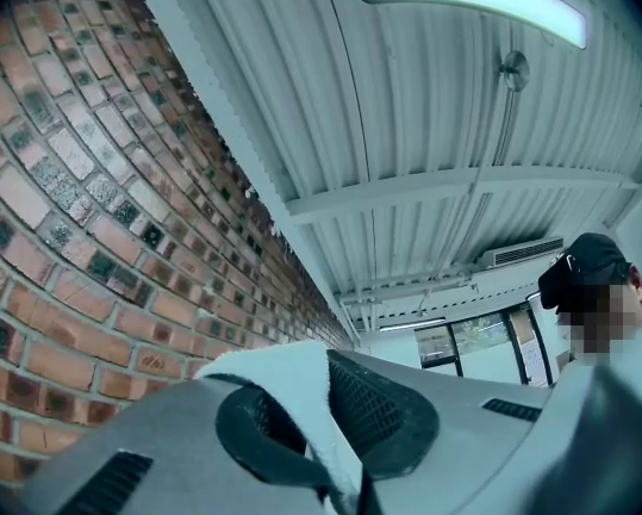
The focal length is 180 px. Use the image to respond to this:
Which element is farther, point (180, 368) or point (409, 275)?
point (409, 275)

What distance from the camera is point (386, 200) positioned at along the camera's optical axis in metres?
1.196

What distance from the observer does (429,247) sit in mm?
1914

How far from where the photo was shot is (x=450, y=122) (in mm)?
863

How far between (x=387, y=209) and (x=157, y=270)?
5.158 ft

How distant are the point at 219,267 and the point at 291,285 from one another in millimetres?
556

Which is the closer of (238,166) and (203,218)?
(203,218)

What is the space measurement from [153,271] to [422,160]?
153.9cm

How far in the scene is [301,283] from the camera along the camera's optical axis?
3.984 ft

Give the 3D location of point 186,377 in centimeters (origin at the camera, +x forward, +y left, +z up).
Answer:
(30.5, 30.7, -27.3)

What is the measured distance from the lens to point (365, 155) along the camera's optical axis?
43.67 inches

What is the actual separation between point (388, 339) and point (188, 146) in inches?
171.16

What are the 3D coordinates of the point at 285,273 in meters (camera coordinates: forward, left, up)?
(0.975, 0.197, -0.088)

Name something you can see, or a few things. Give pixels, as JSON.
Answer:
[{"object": "white cloth", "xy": [295, 409]}]

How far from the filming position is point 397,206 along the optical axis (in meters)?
1.459

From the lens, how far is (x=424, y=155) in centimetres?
108.4

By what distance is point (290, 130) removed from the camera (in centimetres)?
96.8

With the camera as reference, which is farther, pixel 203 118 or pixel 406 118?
pixel 406 118
